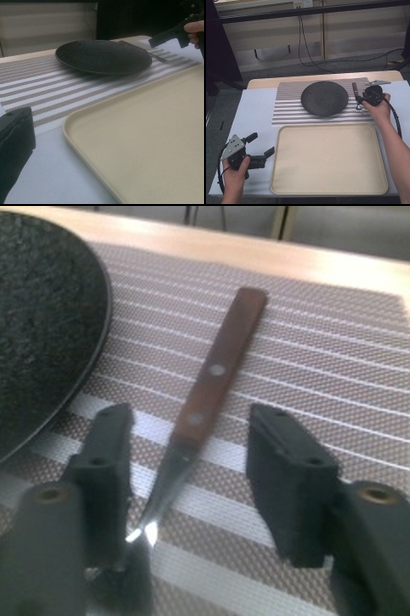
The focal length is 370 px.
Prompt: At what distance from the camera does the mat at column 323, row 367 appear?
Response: 17.2 cm.

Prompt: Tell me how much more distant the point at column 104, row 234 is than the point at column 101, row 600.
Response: 17.6 cm.

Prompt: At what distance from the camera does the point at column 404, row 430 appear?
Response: 15.3 cm.

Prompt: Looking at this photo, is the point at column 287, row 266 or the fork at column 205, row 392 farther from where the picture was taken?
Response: The point at column 287, row 266.

